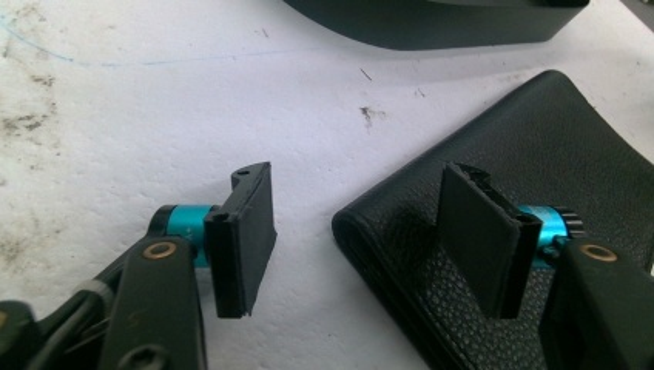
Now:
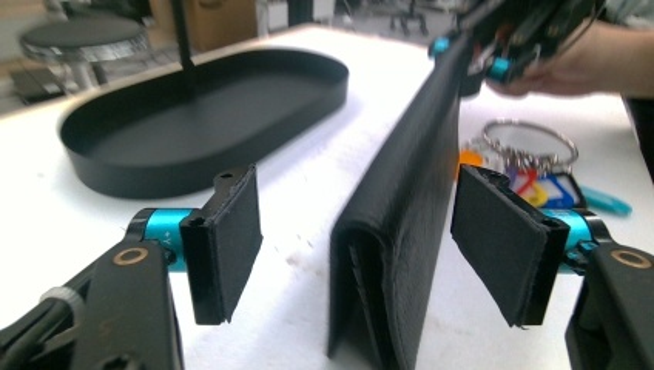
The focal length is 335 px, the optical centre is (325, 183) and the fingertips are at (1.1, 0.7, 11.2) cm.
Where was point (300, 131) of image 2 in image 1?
[494, 45]
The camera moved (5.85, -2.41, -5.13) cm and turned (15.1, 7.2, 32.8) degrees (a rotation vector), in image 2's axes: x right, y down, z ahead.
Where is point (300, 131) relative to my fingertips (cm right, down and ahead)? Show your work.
In image 1: (494, 45)
Lens distortion: small
With the camera's turn undone = (494, 45) rotated by (-15.1, -7.2, -32.8) degrees = (369, 91)
Parallax in x = 369 - 300 = 69 px
Pixels from centre = 369 - 325 = 44 px
Depth = (focal length × move right - pixels from centre × move ahead) / parallax = (335 × 5.85 - 44 × (-5.13)) / 69 = (1959.75 - (-225.72)) / 69 = 2185.47 / 69 = 31.7 cm
Right of the camera = (x - centre x) × depth / focal length = (300 - 325) × 31.7 / 335 = -2.4 cm
Down from the camera = (y - centre y) × depth / focal length = (131 - 183) × 31.7 / 335 = -4.9 cm
From the fingertips = (right, down, depth) - fingertips = (-2.4, -4.9, 31.7) - (1.1, 0.7, 11.2) = (-3.5, -5.6, 20.5) cm
If I closed now, would that point be between the fingertips? no
